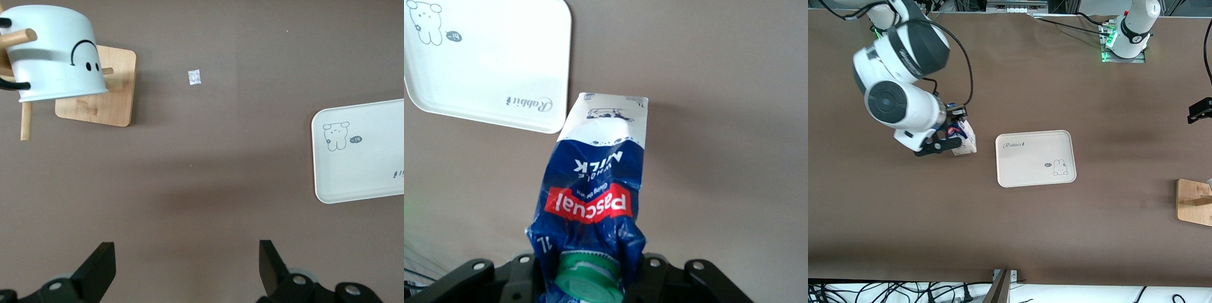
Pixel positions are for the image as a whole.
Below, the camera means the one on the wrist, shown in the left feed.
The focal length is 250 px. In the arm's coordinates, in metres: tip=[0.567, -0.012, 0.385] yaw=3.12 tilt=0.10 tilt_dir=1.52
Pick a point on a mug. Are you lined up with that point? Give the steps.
Mug: pixel (58, 53)
Going straight down, the gripper lands at: (199, 149)
Error right in the picture ~ -0.133 m
Error up in the picture ~ 0.148 m
Picture right, in the arm's axes = (cos(yaw), sin(yaw)) = (cos(3.12), sin(3.12)) = (-1.000, 0.022)
Picture up, in the arm's axes = (-sin(yaw), cos(yaw)) = (-0.022, -1.000)
Move = error right * picture right + error up * picture up = -0.133 * (-1.000, 0.022) + 0.148 * (-0.022, -1.000) = (0.130, -0.151) m
Target = tip + move = (0.567, -0.012) + (0.130, -0.151) = (0.697, -0.163) m
Length of the move = sqrt(0.130**2 + (-0.151)**2) = 0.199 m
Lined up (within 0.02 m)? 0.199 >= 0.02, so no
